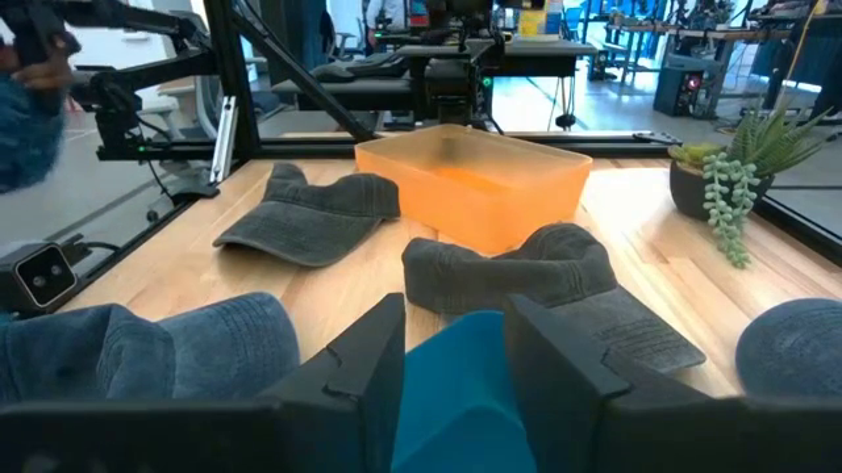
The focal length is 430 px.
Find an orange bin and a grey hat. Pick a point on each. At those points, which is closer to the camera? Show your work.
Orange bin: pixel (471, 192), depth ≈ 43.2 cm
Grey hat: pixel (791, 340), depth ≈ 25.0 cm
Compare the depths: 25.0 < 43.2
Closer: grey hat
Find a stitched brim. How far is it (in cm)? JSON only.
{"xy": [305, 235], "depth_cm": 43.2}
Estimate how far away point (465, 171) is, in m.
0.66
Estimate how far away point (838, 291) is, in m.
0.38
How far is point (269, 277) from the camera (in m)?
0.42
